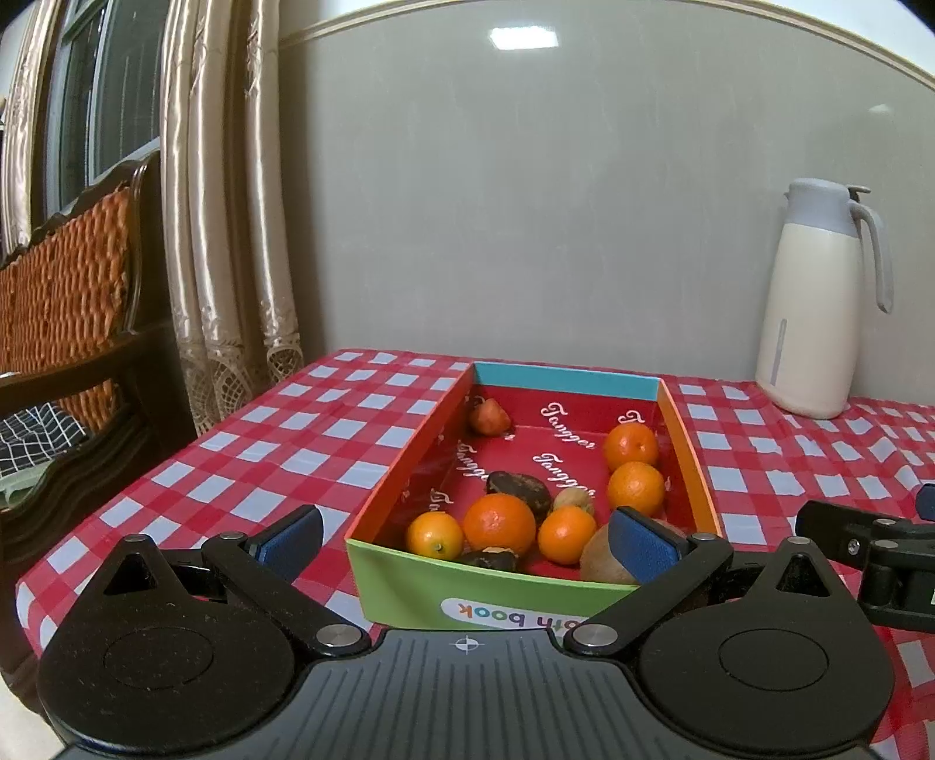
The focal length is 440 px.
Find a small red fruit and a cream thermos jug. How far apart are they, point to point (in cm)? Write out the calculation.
Small red fruit: pixel (487, 416), depth ≈ 36.3 cm
Cream thermos jug: pixel (819, 303), depth ≈ 33.5 cm
Offset in the image plane ≈ 36.7 cm
Depth offset = 36.3 - 33.5 = 2.8 cm
Total distance = sqrt(offset in the image plane^2 + depth offset^2) = sqrt(36.7^2 + 2.8^2) = 36.8 cm
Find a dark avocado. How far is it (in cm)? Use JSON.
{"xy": [518, 487], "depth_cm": 25.8}
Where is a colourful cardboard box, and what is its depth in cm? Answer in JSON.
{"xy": [525, 602], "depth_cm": 16.0}
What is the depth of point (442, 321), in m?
0.620
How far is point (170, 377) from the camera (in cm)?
63.4
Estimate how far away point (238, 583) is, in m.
0.072
